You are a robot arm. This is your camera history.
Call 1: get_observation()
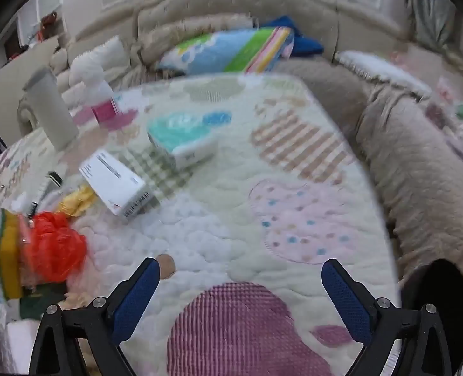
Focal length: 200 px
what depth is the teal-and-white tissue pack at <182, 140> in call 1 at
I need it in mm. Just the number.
190
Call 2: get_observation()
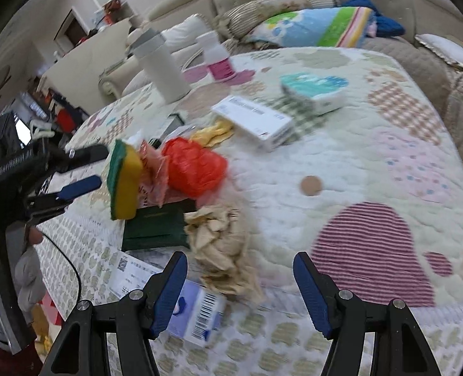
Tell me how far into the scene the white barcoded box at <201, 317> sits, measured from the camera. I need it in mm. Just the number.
113
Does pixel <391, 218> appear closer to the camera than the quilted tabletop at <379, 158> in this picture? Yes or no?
yes
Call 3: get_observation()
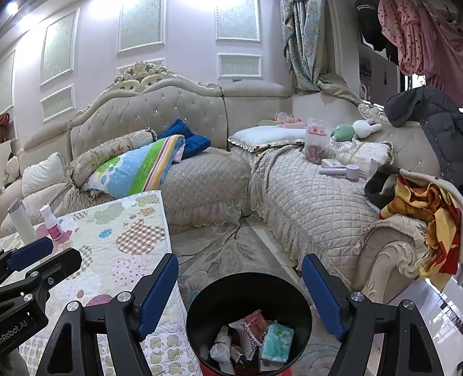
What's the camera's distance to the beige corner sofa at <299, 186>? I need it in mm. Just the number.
845
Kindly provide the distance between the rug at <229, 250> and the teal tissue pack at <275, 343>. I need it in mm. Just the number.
784
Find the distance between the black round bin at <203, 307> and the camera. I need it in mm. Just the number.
300
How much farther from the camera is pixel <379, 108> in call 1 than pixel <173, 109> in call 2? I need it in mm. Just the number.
357
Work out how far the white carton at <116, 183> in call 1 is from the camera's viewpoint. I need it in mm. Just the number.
168
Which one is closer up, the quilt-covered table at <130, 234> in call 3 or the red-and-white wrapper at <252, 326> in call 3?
red-and-white wrapper
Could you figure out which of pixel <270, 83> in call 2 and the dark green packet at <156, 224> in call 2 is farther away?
pixel <270, 83> in call 2
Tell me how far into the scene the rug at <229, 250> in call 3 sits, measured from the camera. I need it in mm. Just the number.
1045
